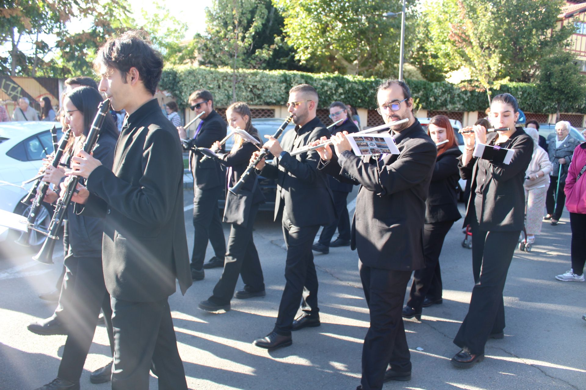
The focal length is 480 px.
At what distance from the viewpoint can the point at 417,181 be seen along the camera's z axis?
2.91 m

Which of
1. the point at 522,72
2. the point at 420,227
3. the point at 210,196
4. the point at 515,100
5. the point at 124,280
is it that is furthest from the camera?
the point at 522,72

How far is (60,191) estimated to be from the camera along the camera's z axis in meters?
3.18

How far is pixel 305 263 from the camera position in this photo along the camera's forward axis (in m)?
3.78

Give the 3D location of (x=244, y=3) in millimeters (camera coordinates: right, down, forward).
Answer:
(-1589, -6292, 15742)

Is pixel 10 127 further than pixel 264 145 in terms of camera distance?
Yes

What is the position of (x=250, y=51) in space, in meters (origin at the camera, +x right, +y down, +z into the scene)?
(-1.93, -6.51, 21.77)

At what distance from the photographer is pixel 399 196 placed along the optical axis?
9.78ft

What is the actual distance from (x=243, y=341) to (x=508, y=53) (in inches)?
869

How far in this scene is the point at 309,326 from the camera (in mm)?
4156

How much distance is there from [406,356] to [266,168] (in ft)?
6.16

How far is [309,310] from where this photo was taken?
4160 millimetres

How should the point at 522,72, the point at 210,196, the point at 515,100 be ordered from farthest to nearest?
the point at 522,72
the point at 210,196
the point at 515,100

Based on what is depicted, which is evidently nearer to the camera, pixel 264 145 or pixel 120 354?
pixel 120 354

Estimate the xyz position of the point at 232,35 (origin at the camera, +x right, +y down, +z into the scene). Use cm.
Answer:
(-211, -553, 1661)

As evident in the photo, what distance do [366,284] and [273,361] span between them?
3.15 feet

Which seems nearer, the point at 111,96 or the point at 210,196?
the point at 111,96

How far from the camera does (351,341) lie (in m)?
3.91

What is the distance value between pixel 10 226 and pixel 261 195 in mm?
2069

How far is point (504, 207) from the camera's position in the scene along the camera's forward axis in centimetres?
352

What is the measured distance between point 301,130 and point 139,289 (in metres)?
2.14

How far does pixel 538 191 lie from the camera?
22.7 feet

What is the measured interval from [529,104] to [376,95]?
24878 mm
